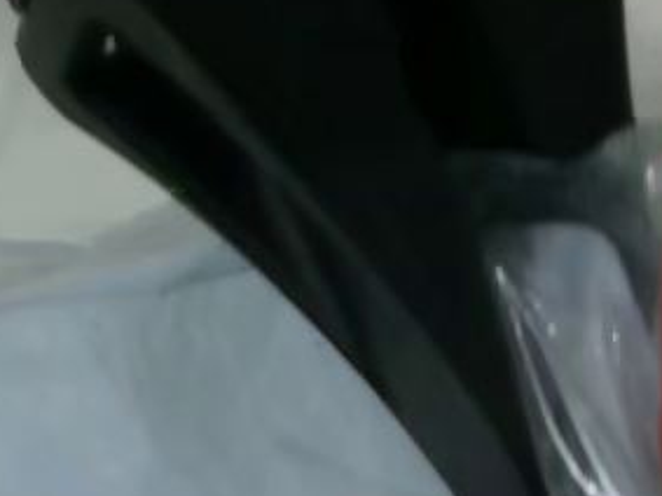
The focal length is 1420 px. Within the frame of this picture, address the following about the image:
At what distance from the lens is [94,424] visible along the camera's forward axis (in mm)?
273

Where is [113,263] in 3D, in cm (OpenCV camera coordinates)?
(-4.5, 0.3, 29.5)

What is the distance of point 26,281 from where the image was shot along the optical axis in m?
0.301

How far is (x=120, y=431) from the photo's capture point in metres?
0.270

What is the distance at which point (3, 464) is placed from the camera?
27.9cm

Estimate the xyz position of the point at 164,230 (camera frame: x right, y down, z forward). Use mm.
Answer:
(-35, -4, 297)

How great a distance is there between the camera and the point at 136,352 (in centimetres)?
27.8

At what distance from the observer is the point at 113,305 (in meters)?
0.288

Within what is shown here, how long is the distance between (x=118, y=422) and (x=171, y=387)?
1.3cm

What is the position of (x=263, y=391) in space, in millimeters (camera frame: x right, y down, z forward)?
(-13, 27, 266)

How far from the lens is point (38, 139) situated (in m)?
0.332

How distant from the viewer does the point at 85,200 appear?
32.0 centimetres

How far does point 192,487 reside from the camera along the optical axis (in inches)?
10.22
